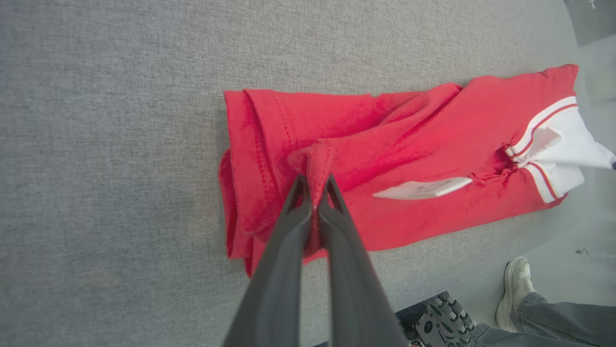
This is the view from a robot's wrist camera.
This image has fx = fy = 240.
Next, the distance between the spot at column 458, row 86 and the spot at column 132, row 122. I need it in cm. Number only.
Answer:
25.2
Distance from the spot at column 292, row 65 to the spot at column 280, row 62? I need it in cm. Number only.
Answer:
0.9
distance from camera to the spot at column 280, row 62? I need it in cm. Number only.
Answer:
15.3
The spot at column 422, row 141 is how far from the spot at column 564, row 267? I need it in cm. Number only.
Answer:
141.2
Depth order question: does the spot at column 422, row 141 come after the spot at column 292, row 65 going away from the camera?
Answer:
yes
Please tell me the depth of the spot at column 205, row 43 as seen from the camera. I need it in cm. Number only.
Answer:
13.4
Looking at this photo, what's the depth of the spot at column 564, row 267? I need it in cm. Number only.
Answer:
100.9
Depth of the spot at column 458, row 86 from the viewer? I need it in cm. Number only.
Answer:
21.2
